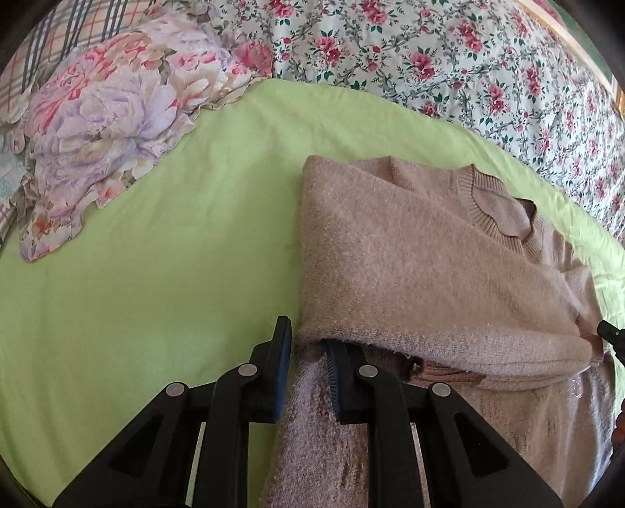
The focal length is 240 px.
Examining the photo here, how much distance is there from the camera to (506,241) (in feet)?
0.666

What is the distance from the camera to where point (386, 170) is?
0.199 metres

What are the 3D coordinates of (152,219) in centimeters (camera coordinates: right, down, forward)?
(-13.1, -3.7, 17.0)

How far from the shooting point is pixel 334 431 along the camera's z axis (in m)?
0.091

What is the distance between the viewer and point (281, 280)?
0.495ft

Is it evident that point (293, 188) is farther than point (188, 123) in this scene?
No

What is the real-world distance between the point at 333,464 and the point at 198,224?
0.591 ft

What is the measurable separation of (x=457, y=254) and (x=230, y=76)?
383mm

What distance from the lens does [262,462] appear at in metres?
0.085

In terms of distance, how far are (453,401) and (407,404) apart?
0.052 ft

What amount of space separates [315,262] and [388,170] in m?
0.127

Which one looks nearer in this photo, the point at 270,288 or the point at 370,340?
the point at 370,340

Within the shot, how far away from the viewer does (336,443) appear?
88mm

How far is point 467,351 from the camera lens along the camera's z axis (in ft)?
0.305

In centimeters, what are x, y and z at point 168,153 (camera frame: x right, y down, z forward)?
(-16.4, -12.9, 22.9)

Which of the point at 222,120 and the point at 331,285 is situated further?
the point at 222,120

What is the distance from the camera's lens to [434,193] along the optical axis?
0.201 meters
